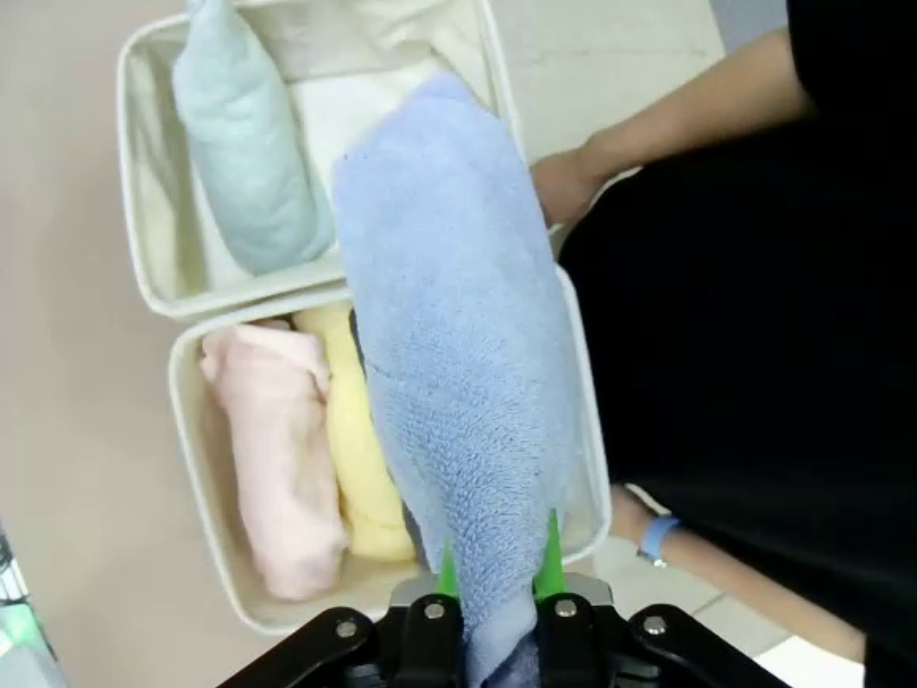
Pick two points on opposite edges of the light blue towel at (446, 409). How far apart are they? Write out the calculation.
True size ~ 5.8 cm
Opposite edges: (374, 424), (579, 384)
Size in pixels = sqrt((579 - 374)**2 + (424 - 384)**2) = 209 px
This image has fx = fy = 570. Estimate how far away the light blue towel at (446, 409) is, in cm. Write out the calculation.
Distance = focal length * true size / size in pixels = 570 * 5.8 / 209 = 15.8 cm
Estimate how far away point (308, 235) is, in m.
0.44
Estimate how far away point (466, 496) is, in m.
0.13
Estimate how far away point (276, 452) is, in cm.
38.1
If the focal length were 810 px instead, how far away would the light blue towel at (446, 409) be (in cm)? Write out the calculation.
Distance = focal length * true size / size in pixels = 810 * 5.8 / 209 = 22.5 cm
